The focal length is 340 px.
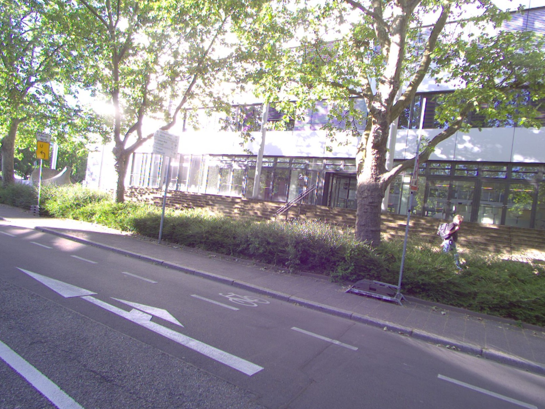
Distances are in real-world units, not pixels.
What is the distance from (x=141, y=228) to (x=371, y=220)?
7.97 m

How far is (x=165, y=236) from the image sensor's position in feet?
37.5

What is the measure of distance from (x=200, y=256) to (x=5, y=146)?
52.2 feet

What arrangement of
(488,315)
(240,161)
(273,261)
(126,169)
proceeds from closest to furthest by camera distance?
1. (488,315)
2. (273,261)
3. (126,169)
4. (240,161)

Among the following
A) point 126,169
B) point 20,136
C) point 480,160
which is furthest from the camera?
point 20,136

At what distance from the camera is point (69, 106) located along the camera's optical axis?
21.1 meters

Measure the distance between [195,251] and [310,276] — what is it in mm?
3884

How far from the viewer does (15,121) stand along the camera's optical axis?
18795mm

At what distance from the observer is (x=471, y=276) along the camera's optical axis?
8.07 metres

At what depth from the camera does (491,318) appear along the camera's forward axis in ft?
22.0

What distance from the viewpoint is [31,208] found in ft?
53.4

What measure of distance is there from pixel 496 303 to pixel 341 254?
3.19 m

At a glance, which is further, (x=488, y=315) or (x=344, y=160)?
(x=344, y=160)

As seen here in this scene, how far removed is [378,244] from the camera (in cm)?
870

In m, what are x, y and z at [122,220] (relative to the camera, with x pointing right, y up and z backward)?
(-5.59, -0.55, -12.58)

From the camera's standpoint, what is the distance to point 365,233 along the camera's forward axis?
8.70 meters

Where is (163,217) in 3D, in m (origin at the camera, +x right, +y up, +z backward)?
(-3.59, -0.42, -11.15)

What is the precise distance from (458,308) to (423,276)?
2.82 feet

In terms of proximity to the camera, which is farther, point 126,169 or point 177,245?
point 126,169

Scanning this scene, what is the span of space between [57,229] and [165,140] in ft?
16.3

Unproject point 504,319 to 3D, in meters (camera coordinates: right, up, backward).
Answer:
(4.42, -2.11, -6.64)

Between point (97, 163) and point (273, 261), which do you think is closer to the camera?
point (273, 261)

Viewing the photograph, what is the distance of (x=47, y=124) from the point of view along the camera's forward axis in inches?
966
